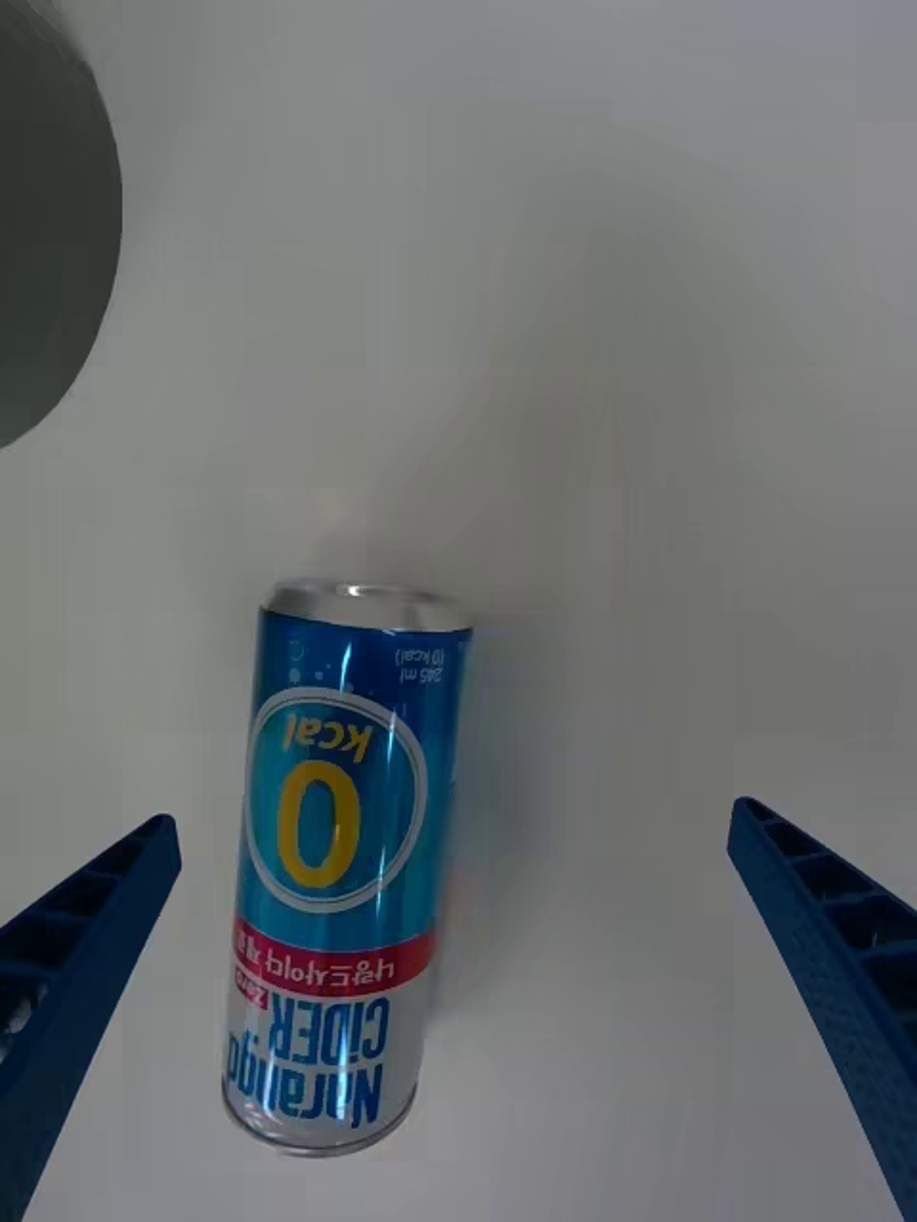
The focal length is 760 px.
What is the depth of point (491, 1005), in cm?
20.9
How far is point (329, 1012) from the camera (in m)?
0.17
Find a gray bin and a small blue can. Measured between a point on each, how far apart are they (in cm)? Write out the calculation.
Gray bin: at (39, 251), depth ≈ 21.7 cm
Small blue can: at (342, 869), depth ≈ 16.7 cm
Offset in the image plane ≈ 18.9 cm
Depth offset = 21.7 - 16.7 = 5.0 cm
Straight-line distance = √(offset in the image plane² + depth offset²) = √(18.9² + 5.0²) = 19.6 cm
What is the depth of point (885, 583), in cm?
16.7
